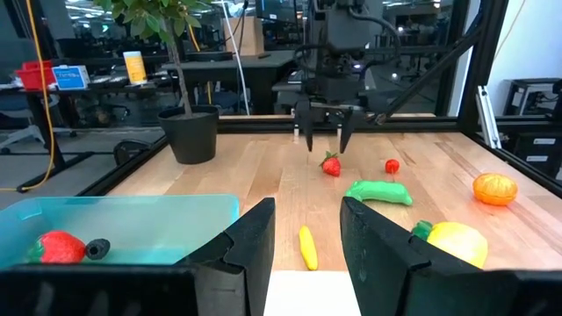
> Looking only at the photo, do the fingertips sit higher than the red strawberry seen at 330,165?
no
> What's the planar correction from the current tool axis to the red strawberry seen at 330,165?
right by 7.2 cm, then down by 12.6 cm
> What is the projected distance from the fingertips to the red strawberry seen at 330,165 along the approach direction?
about 38.0 cm
